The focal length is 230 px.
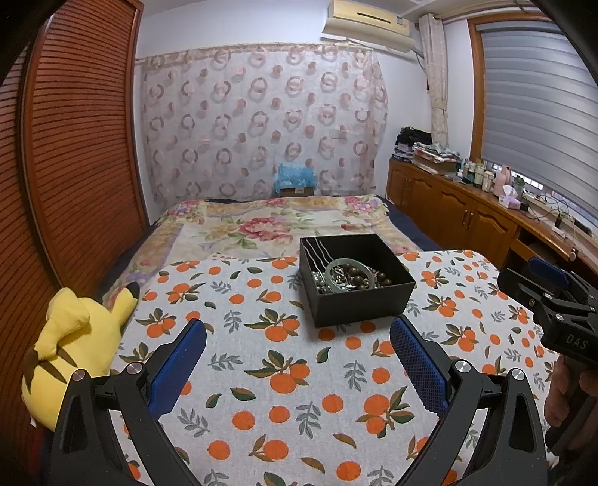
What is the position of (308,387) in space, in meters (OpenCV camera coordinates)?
(0.010, 0.135, 0.207)

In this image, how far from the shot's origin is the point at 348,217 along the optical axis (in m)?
1.287

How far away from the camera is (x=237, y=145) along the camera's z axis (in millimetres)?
1838

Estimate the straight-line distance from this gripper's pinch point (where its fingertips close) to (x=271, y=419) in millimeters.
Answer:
131

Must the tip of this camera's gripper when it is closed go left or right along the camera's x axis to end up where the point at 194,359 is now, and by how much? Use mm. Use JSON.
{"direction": "left", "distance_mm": 50}

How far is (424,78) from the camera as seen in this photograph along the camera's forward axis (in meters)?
1.609

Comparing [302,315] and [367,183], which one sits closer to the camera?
[302,315]

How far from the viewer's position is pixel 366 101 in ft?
5.737

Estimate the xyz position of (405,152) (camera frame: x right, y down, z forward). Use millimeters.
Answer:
(1029, -985, 1902)

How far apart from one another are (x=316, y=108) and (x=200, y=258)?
1.705 metres

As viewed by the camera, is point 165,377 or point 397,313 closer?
point 165,377

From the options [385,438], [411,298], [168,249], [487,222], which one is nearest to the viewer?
[385,438]

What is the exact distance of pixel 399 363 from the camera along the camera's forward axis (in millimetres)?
225

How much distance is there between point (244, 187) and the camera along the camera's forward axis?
205.1cm

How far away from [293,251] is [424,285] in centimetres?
65.6

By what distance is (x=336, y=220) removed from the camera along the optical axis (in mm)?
1250

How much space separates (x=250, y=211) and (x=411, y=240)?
35.97 inches

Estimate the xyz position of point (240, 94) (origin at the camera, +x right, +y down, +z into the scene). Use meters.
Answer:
(-0.508, -1.387, 1.601)

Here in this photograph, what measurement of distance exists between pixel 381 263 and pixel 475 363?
0.213 m

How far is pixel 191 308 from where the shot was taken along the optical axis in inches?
11.49

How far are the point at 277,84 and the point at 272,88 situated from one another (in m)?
0.064

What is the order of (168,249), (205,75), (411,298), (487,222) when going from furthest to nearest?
(205,75) > (487,222) > (168,249) > (411,298)

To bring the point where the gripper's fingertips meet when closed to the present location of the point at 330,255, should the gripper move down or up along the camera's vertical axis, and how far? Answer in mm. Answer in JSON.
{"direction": "up", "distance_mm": 34}

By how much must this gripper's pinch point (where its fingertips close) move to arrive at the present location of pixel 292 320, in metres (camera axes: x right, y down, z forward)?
(-0.009, 0.049, 0.154)

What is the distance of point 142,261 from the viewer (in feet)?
2.459

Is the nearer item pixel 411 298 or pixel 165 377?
pixel 165 377

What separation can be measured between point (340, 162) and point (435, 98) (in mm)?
1192
